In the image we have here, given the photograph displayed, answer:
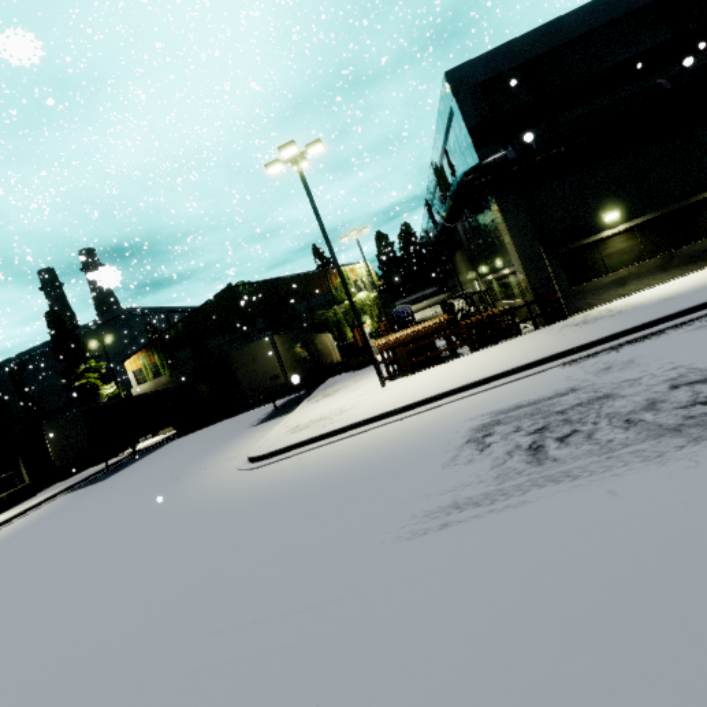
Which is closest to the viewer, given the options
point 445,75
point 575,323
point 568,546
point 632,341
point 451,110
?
point 568,546

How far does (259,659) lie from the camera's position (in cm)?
473

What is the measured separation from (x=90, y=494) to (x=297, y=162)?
1808 cm

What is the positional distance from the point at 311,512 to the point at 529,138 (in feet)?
24.4

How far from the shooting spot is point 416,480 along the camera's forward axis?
25.8 feet

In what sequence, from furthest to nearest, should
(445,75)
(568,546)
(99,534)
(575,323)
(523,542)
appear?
(445,75) > (575,323) > (99,534) > (523,542) > (568,546)

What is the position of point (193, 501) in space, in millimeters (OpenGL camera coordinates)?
(-4498, -4093, -12240)

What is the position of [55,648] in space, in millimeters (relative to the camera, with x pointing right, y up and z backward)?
(-4528, -4454, -6640)

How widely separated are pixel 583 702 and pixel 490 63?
788 inches

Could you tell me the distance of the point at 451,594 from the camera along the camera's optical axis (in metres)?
4.65

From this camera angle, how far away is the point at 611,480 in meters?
5.61

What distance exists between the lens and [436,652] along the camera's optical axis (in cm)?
397

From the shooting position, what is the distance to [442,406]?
12.2 meters

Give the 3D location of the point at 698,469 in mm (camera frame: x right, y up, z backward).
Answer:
(3855, -1286, -5192)

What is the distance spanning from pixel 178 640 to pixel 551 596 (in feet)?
14.8

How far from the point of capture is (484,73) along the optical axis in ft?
56.2

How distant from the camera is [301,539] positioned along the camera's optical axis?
723 cm

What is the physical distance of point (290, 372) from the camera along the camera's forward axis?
74.5ft

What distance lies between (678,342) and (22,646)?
545 inches

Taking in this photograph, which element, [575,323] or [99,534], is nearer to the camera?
[99,534]

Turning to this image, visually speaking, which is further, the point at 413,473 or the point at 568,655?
the point at 413,473

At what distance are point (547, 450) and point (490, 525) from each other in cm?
211

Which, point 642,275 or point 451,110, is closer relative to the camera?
point 642,275
